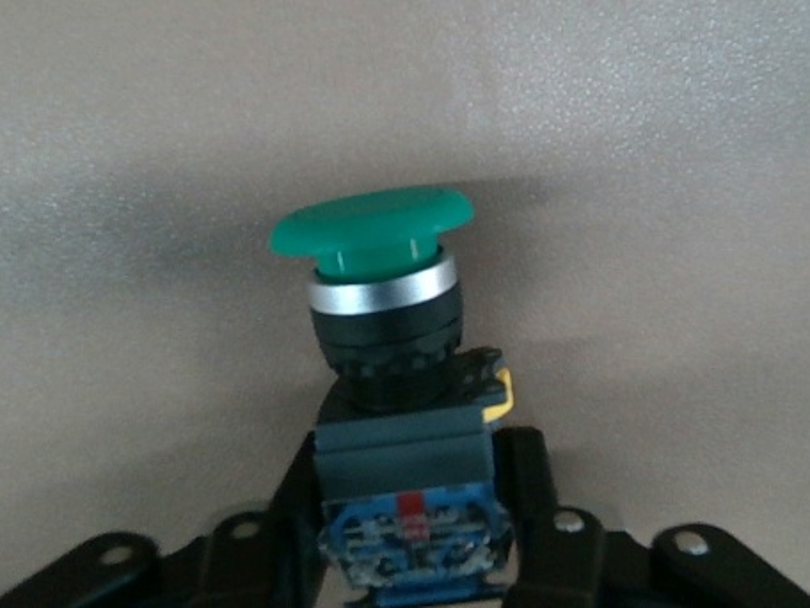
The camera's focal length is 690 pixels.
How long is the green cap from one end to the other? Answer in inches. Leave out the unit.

1.4

